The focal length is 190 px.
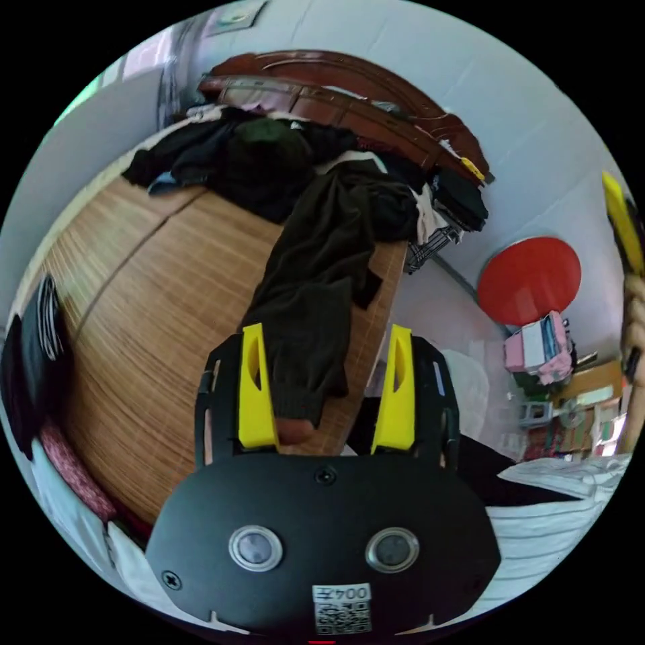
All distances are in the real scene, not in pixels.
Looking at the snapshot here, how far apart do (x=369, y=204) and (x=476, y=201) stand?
0.945 m

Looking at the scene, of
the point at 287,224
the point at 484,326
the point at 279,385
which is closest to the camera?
the point at 279,385

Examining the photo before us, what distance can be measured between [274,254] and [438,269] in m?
2.037

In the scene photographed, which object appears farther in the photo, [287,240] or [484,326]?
[484,326]

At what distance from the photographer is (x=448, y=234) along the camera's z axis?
1.094m

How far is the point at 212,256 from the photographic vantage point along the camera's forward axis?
0.460 metres

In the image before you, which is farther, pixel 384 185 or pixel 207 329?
pixel 384 185

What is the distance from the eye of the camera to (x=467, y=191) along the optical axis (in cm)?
81.5

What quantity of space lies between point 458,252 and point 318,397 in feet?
7.179

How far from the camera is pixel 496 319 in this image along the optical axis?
2.108 meters

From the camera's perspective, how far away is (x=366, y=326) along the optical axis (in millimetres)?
549

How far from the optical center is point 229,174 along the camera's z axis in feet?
1.652

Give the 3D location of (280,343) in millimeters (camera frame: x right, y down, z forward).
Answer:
(-97, 31, 390)

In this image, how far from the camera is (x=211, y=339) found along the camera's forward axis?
408 millimetres

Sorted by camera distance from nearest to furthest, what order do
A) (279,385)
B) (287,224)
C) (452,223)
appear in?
(279,385)
(287,224)
(452,223)

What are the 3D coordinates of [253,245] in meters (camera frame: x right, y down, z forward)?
(-0.219, -0.250, 0.512)

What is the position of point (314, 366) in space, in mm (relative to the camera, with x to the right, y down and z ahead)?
(-25, 77, 382)

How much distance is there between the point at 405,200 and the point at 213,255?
2.402 ft

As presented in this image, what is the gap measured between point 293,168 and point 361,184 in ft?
0.829

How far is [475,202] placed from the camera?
811mm

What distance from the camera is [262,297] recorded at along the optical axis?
43.4 centimetres

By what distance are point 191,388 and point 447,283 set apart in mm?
2358
